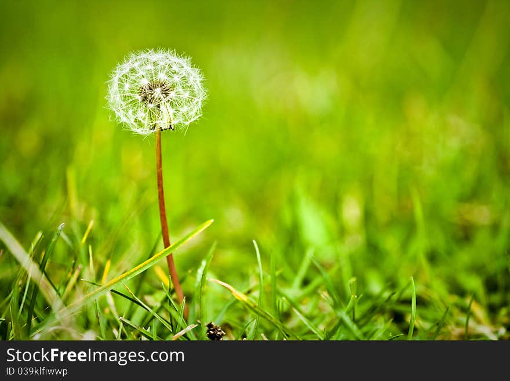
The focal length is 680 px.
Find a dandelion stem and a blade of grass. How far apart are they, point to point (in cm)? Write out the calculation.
Dandelion stem: at (164, 223), depth ≈ 29.2 cm
Blade of grass: at (133, 271), depth ≈ 29.3 cm
Offset in the image plane ≈ 2.5 cm
Depth offset = 29.3 − 29.2 = 0.1 cm
Distance = √(offset in the image plane² + depth offset²) = √(2.5² + 0.1²) = 2.5 cm
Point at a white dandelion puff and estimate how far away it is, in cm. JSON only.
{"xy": [156, 91], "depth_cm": 27.4}
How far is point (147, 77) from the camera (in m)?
0.282
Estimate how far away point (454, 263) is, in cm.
39.2
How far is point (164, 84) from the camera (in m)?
0.277
